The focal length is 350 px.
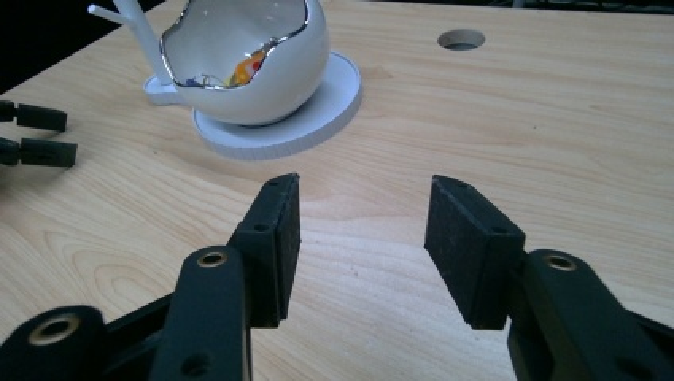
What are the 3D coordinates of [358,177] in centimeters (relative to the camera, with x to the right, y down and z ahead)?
(1.7, -1.0, 26.5)

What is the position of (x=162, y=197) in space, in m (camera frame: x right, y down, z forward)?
(-0.144, 0.006, 0.286)

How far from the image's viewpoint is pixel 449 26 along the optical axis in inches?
15.74

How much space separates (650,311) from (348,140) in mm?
218

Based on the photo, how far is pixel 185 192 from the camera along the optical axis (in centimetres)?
28.5

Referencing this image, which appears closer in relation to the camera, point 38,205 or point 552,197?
point 552,197

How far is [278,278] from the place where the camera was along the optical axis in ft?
0.26

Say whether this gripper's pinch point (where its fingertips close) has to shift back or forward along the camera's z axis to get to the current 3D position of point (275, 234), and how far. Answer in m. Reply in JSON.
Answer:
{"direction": "back", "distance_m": 0.036}

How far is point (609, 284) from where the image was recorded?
18.6 cm

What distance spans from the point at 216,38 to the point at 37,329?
32.5cm

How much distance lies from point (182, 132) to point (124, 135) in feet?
0.22

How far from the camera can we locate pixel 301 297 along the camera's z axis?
0.21m

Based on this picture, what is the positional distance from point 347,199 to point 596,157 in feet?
0.58

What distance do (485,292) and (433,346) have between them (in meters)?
0.12

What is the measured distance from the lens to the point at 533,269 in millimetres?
67

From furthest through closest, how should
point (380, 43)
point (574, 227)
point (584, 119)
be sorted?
point (380, 43), point (584, 119), point (574, 227)

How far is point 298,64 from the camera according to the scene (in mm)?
252

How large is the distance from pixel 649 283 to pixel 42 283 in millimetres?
387

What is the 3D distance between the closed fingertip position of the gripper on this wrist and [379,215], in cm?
12.9

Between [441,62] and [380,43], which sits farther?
[380,43]

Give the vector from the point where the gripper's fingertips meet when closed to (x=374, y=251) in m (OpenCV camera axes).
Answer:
(0.016, 0.033, 0.110)

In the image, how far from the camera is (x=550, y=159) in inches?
9.73

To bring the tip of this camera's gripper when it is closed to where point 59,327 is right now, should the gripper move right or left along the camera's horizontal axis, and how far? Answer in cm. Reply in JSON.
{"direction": "left", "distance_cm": 5.4}

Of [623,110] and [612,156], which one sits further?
[623,110]

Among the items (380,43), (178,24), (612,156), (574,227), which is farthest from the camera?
(380,43)

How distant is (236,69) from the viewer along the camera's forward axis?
331mm

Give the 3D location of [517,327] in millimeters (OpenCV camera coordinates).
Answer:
(38, 29, 72)
